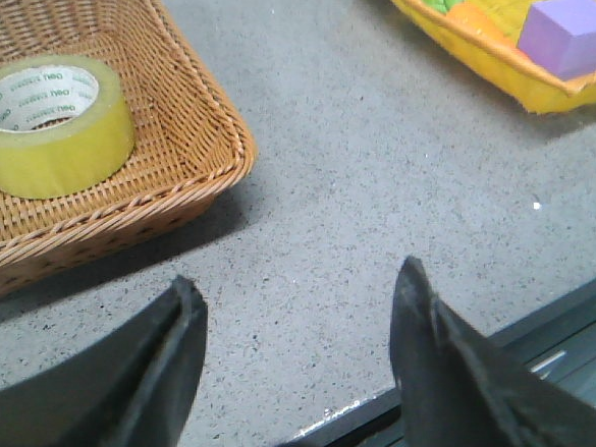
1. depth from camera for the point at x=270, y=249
Approx. 35 centimeters.
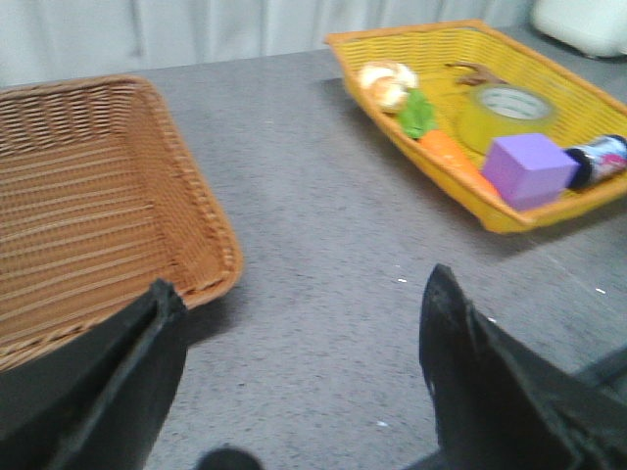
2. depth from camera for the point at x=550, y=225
Approx. 50 centimeters.
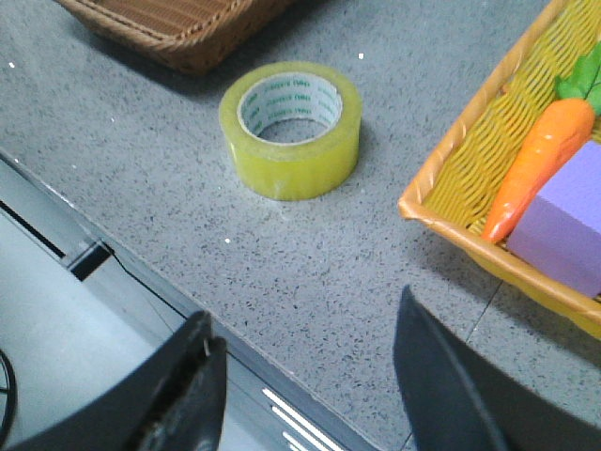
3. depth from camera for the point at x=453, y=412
Approx. 8 centimeters.
